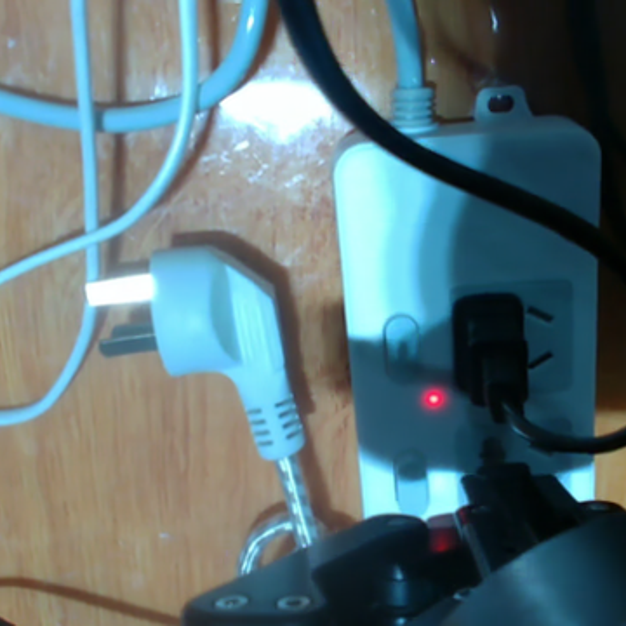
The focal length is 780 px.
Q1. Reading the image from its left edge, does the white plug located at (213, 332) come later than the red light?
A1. No.

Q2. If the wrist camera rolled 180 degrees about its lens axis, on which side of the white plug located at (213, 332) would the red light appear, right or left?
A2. Left.

